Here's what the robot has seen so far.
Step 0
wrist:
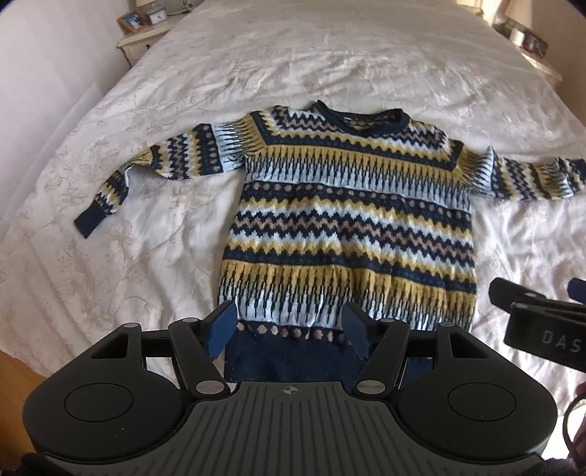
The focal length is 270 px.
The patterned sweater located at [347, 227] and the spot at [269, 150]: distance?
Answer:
7.9 inches.
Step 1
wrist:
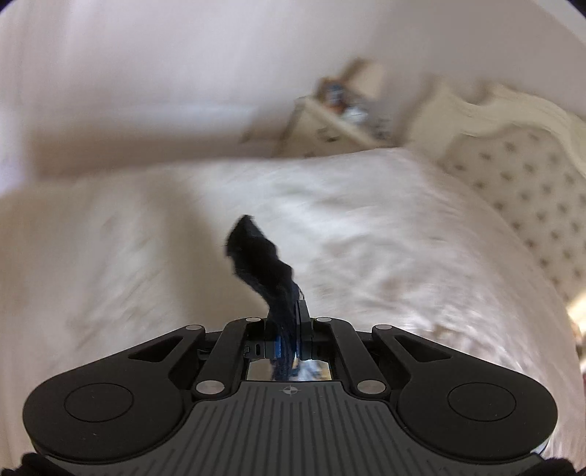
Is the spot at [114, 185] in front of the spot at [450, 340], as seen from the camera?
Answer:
Yep.
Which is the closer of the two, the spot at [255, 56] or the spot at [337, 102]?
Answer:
The spot at [255, 56].
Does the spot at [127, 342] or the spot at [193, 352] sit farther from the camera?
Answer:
The spot at [127, 342].
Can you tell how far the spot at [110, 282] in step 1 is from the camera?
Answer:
9.1 inches.
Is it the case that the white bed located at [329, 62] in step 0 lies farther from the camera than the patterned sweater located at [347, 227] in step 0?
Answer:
Yep.
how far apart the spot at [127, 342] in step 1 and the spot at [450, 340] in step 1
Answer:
21.3 inches.
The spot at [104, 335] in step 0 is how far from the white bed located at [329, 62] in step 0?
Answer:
31.7 inches.
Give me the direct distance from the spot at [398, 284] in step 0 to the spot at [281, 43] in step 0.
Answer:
31.1 inches.
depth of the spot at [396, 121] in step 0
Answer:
18.6 inches.
